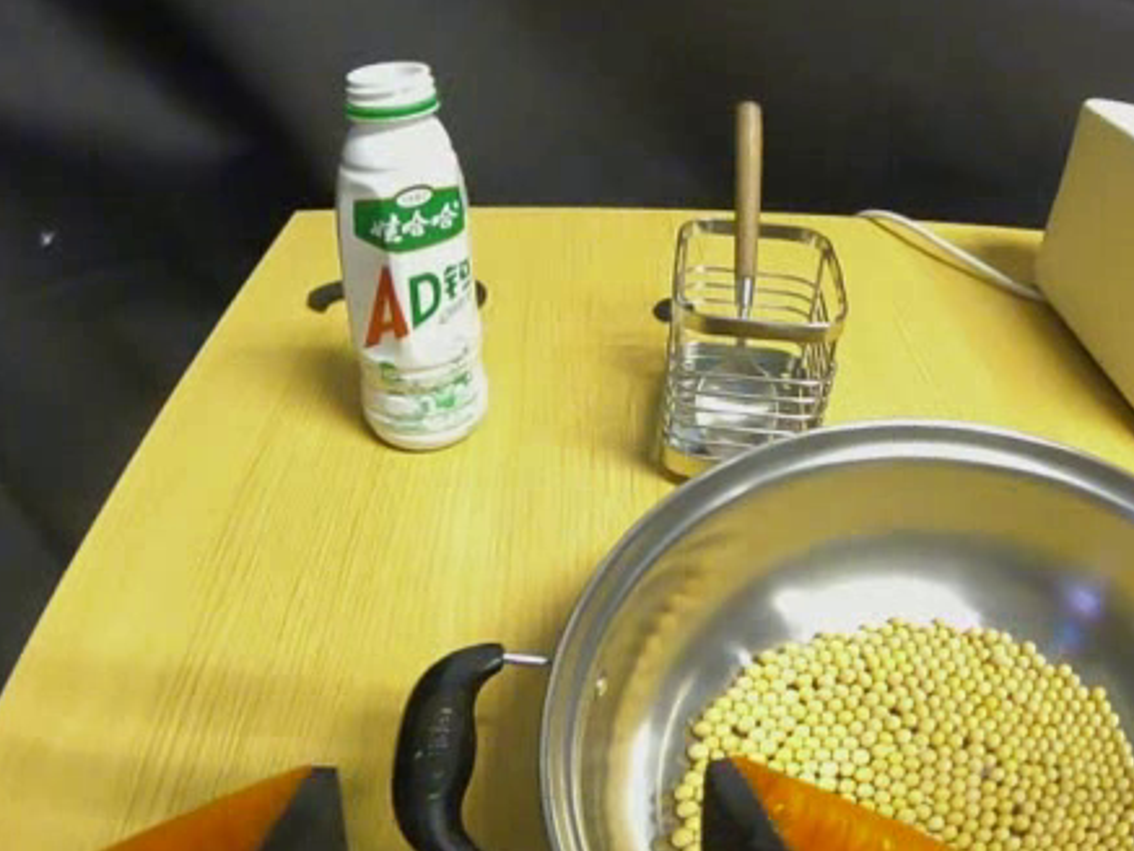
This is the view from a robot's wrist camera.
Exceeds 1.6 inches in width: the bottle at pixel (411,260)? (yes/no) yes
Estimate the camera's range to the pot at pixel (935,592). Use inches. A rough figure will do. Write numbers in words. eleven inches
dist the pot at pixel (935,592) to the bottle at pixel (411,260), in inches? A rough figure will do. Write numbers in words. ten inches
